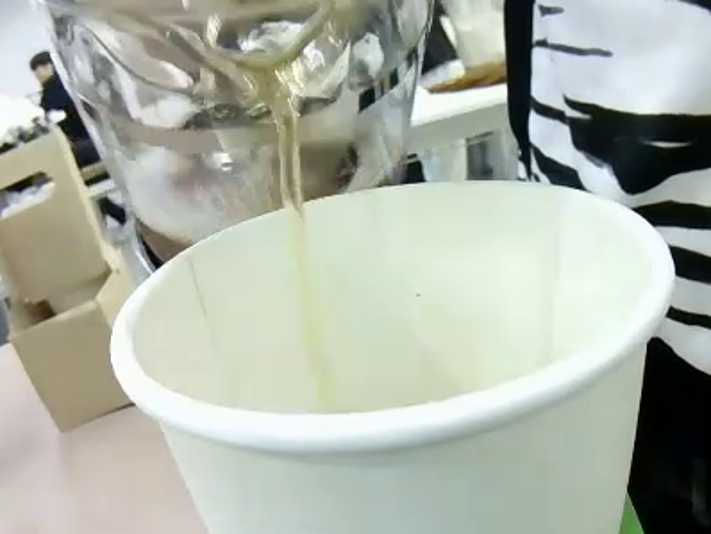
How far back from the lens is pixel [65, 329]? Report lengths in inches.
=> 18.7 inches
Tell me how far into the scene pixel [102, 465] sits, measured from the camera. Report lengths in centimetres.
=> 42.7 centimetres
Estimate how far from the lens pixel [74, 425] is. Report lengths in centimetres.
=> 49.5 centimetres
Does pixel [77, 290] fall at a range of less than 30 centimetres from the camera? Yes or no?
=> no
